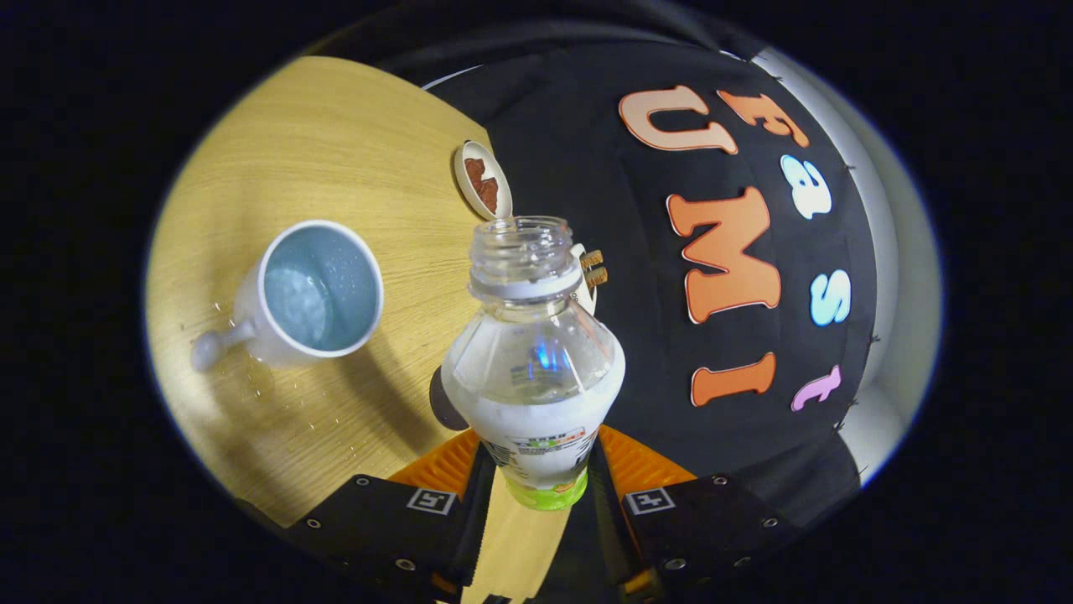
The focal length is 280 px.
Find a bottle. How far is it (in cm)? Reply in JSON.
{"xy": [532, 370], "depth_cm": 7.8}
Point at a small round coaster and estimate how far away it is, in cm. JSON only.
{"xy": [484, 181], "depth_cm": 51.1}
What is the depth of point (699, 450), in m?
0.704
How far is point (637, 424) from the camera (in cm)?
73.3
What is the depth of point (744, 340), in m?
0.601
